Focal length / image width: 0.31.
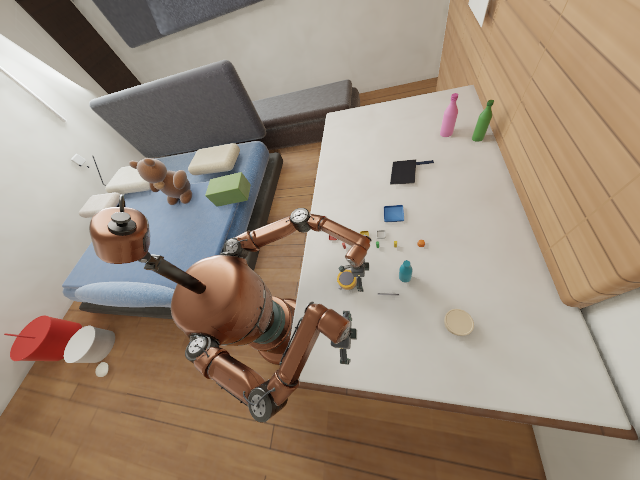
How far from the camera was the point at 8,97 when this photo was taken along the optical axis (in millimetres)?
2499

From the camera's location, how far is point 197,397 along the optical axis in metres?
1.955

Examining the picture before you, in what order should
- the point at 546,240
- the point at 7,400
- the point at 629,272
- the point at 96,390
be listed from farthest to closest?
1. the point at 7,400
2. the point at 96,390
3. the point at 546,240
4. the point at 629,272

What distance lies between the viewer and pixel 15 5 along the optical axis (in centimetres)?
257.1

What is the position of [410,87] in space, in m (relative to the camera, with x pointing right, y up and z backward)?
(1.339, 2.256, -3.382)

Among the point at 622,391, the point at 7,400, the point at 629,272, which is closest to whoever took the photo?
the point at 629,272

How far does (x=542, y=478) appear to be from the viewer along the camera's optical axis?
49.67 inches

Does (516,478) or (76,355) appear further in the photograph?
(76,355)

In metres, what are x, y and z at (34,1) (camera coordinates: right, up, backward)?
(-3.371, 2.816, -2.700)

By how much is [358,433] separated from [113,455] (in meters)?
2.058

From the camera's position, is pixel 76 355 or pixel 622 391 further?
pixel 76 355

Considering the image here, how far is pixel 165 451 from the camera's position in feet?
5.943

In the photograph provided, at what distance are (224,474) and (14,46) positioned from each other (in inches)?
188.90

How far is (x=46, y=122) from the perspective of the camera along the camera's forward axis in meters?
2.776

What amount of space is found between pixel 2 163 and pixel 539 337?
4729 mm

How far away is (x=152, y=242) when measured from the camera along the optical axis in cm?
232.9

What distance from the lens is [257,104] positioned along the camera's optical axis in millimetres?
3404

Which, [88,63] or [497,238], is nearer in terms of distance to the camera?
[497,238]

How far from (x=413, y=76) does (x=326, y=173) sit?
2.786 metres

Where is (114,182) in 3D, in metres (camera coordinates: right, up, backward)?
(-2.582, 0.723, -2.874)

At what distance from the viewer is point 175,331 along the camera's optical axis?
233.7 cm

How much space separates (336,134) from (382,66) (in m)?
2.168

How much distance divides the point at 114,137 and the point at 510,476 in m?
5.547
